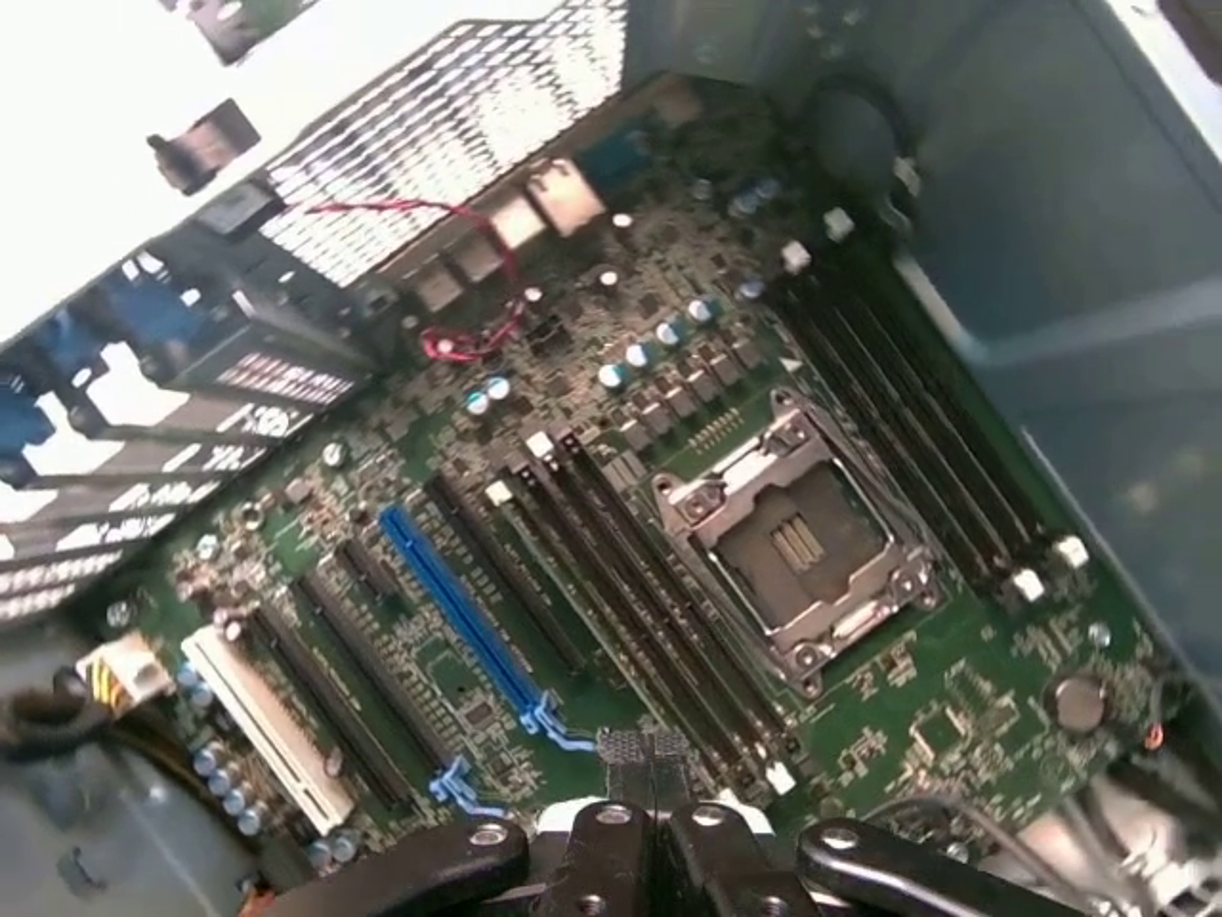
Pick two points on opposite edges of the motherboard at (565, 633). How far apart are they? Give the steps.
True span: about 32.3 cm
Endpoints: (256, 840), (962, 368)
Span in the image = sqrt((962 - 256)^2 + (840 - 368)^2) = 849 px
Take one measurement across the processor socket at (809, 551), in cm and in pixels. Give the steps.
True span: about 8.4 cm
Endpoints: (737, 452), (868, 630)
Span in the image = sqrt((868 - 737)^2 + (630 - 452)^2) = 221 px
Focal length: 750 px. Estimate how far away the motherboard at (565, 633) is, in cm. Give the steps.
Distance = focal length * true span / span in the image = 750 * 32.3 / 849 = 28.5 cm
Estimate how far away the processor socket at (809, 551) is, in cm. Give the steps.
Distance = focal length * true span / span in the image = 750 * 8.4 / 221 = 28.5 cm
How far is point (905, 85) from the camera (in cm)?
21.8
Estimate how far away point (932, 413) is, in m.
0.284
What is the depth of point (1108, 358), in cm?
21.8
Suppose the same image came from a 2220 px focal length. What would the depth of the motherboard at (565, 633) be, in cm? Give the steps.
Distance = focal length * true span / span in the image = 2220 * 32.3 / 849 = 84.5 cm
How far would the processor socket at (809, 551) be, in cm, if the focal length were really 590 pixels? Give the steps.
Distance = focal length * true span / span in the image = 590 * 8.4 / 221 = 22.4 cm
